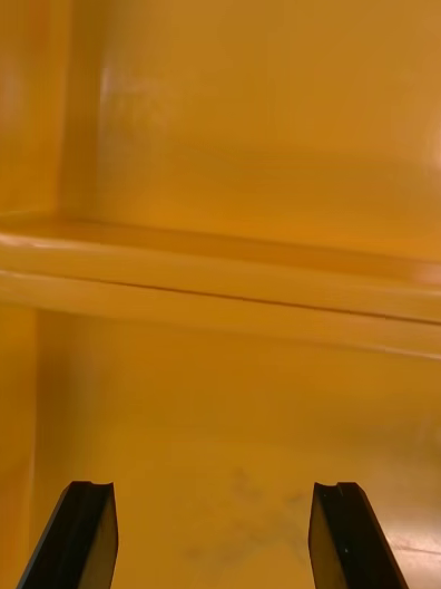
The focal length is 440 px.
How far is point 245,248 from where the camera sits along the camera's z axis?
21.3 cm

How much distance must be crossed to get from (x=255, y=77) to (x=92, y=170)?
0.10m

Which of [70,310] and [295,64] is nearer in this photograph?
[70,310]

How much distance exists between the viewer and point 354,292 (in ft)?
0.58

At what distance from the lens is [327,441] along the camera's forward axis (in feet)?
0.85

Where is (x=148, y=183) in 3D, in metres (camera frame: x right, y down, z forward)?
(-0.039, -0.060, 0.234)

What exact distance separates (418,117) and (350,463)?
7.73 inches

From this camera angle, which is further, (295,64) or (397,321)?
(295,64)

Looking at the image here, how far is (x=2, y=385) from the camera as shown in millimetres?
225

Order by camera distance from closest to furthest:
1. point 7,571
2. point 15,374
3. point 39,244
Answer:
point 39,244 → point 15,374 → point 7,571

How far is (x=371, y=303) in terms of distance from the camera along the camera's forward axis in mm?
178

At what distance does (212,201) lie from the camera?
0.23 meters

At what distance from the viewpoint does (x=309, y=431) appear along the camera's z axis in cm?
25.9

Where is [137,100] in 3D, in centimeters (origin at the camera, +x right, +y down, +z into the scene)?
(-4.3, -10.1, 22.6)

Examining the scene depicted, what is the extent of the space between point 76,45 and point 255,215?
0.420 feet

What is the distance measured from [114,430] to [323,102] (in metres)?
0.22

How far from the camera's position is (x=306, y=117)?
22.5 cm

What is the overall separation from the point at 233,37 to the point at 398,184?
114 mm

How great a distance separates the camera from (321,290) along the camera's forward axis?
0.18 m

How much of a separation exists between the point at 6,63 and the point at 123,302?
111mm

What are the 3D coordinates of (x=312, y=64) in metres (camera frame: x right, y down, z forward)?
(0.047, -0.117, 0.220)

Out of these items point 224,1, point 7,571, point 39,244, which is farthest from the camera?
point 7,571

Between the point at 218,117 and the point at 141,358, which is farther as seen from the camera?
the point at 141,358
